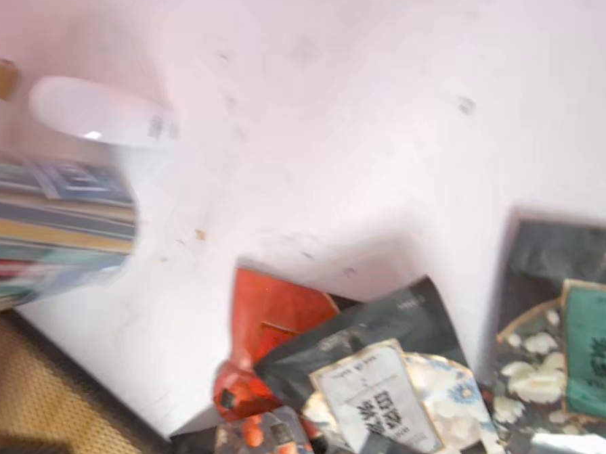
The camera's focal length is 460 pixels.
What depth would a depth sensor at the camera report for the point at (508, 108)?
8.5 in
The point at (507, 123) — depth?
8.5 in
What's the range from the camera to the point at (478, 247)?
8.6 in
How far away from the viewer does the point at (475, 229) sit?
8.6 in
Let me know whether the point at (590, 327) is farther from the camera than 5 in. Write 1 for yes and 0 for no.
1
10 in — is the point at (409, 421) closer than that to the camera? Write 1 for yes and 0 for no.
1
camera to the point at (110, 218) distance pls
8.6 in
